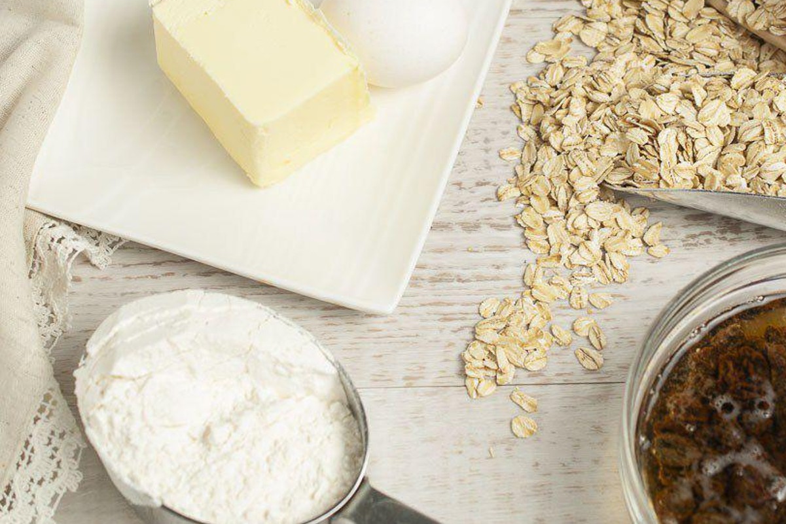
(1) How far is the stick of butter at column 260, row 67 located from the white egg at column 399, row 23 (m)? Digits only.
Solution: 0.058
